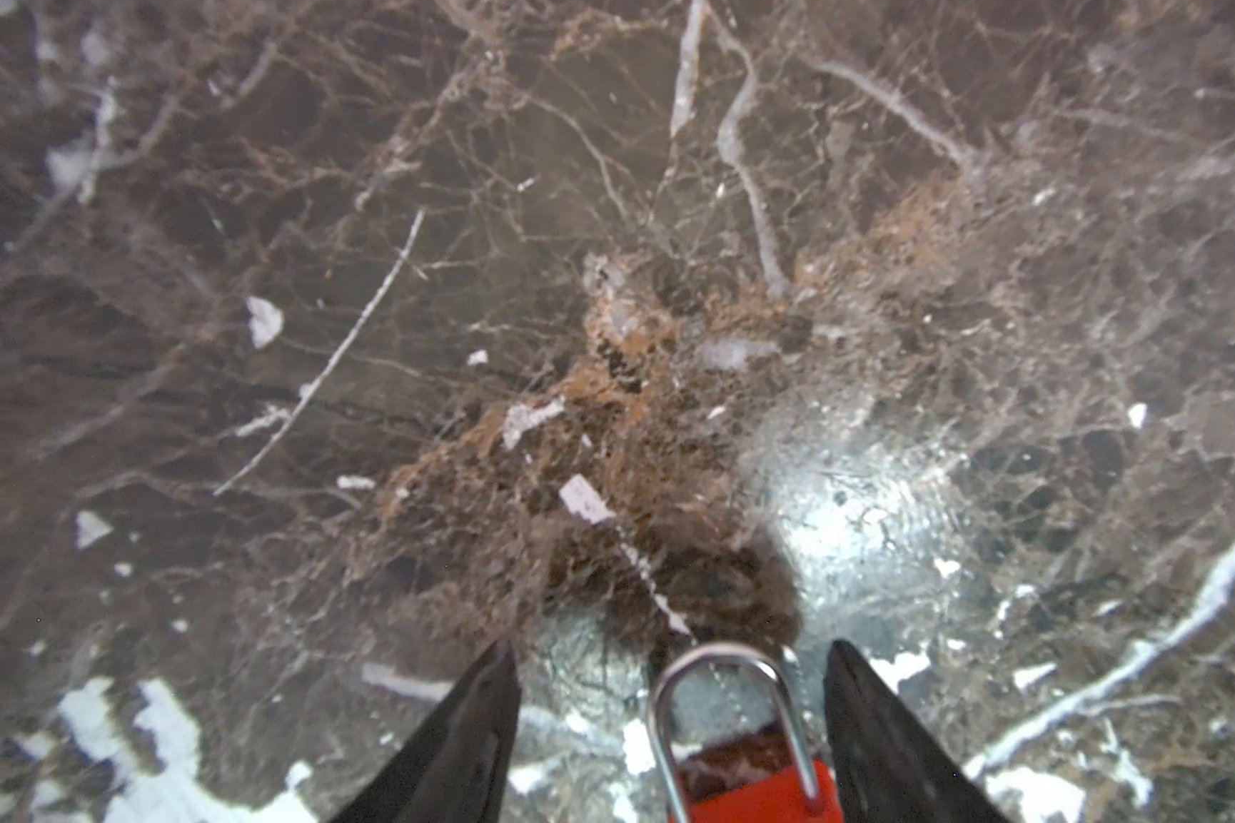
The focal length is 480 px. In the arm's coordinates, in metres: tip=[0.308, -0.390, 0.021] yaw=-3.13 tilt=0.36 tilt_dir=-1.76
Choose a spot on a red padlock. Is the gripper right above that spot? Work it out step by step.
Red padlock: at (797, 789)
Going straight down, the gripper lands at: (658, 637)
Error right in the image ~ 0.030 m
Error up in the image ~ -0.030 m
Image right, in the arm's axes = (cos(yaw), sin(yaw)) = (cos(-3.13), sin(-3.13)) = (-1.000, -0.012)
Image up, in the arm's axes = (-sin(yaw), cos(yaw)) = (0.012, -1.000)
Move = error right * image right + error up * image up = 0.030 * (-1.000, -0.012) + (-0.030) * (0.012, -1.000) = (-0.030, 0.030) m
New position = tip + move = (0.308, -0.390) + (-0.030, 0.030) = (0.278, -0.360) m
Length of the move = sqrt((-0.030)**2 + 0.030**2) = 0.042 m
Lined up (within 0.02 m)? 0.042 >= 0.02, so no
